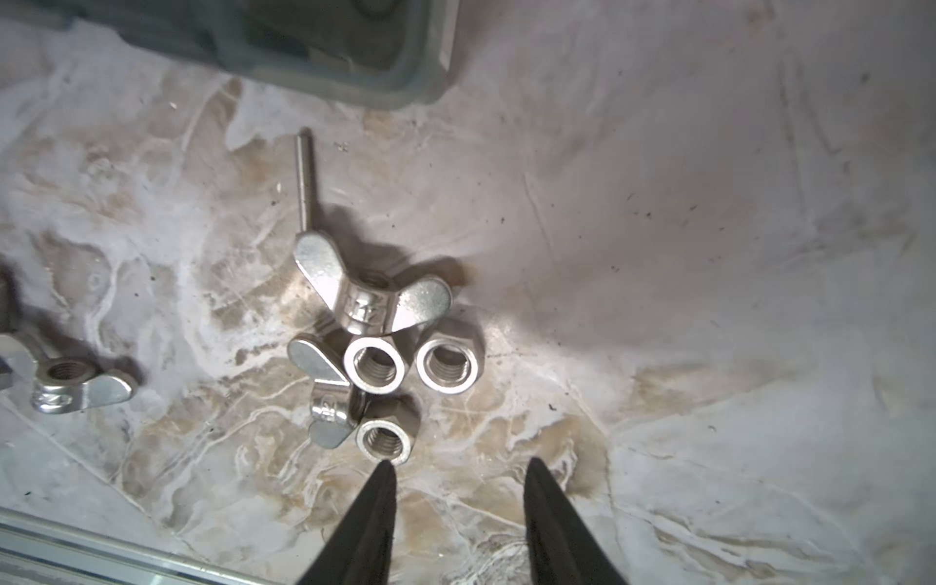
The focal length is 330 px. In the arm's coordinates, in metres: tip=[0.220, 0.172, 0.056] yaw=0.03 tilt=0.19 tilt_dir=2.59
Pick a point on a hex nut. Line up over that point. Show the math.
Hex nut: at (450, 354)
Going straight down, the gripper lands at: (473, 390)
Error right in the image: about -0.010 m
Error up in the image: about 0.011 m
Image right, in the arm's axes = (cos(yaw), sin(yaw)) = (cos(0.03), sin(0.03)) = (1.000, 0.030)
Image up, in the arm's axes = (-sin(yaw), cos(yaw)) = (-0.030, 1.000)
Move = error right * image right + error up * image up = -0.010 * (1.000, 0.030) + 0.011 * (-0.030, 1.000) = (-0.010, 0.011) m
Target = tip + move = (0.220, 0.172) + (-0.010, 0.011) = (0.210, 0.183) m
Length of the move = sqrt((-0.010)^2 + 0.011^2) = 0.015 m
Lined up to begin with (within 0.02 m)? 0.015 < 0.02, so yes
